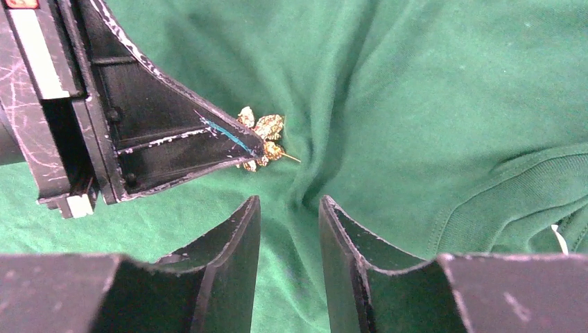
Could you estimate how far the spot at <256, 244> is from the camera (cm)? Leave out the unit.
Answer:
12.4
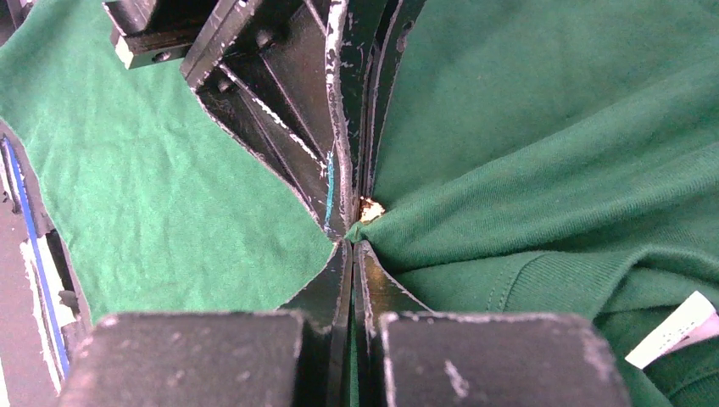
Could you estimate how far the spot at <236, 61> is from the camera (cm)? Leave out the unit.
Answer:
11.6
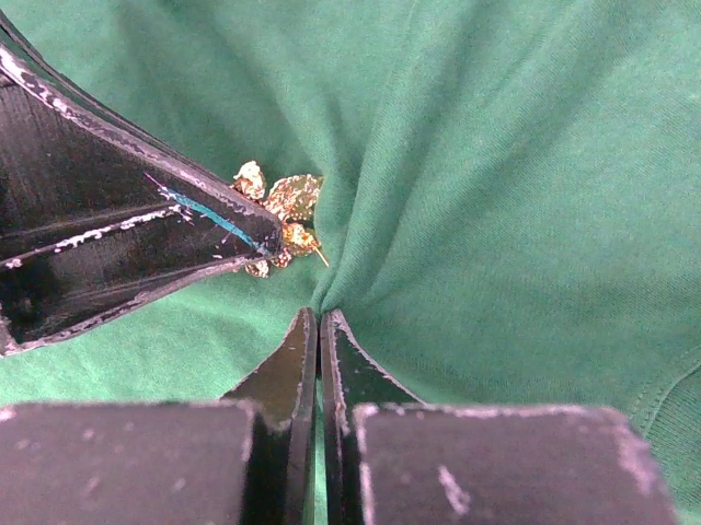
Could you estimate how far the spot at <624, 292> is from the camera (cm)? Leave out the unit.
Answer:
16.0
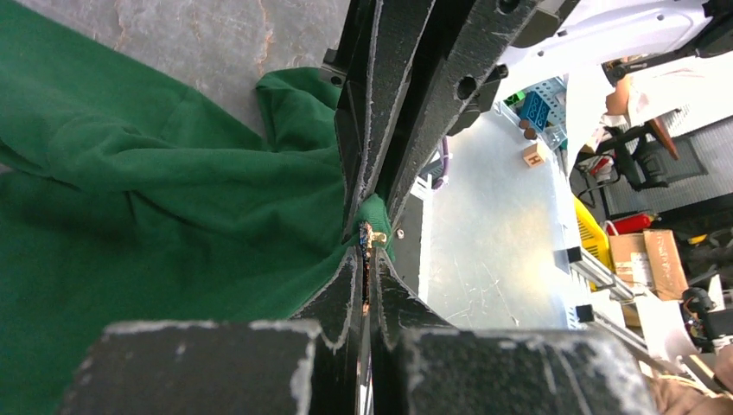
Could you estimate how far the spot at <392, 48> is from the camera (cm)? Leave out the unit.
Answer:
14.2
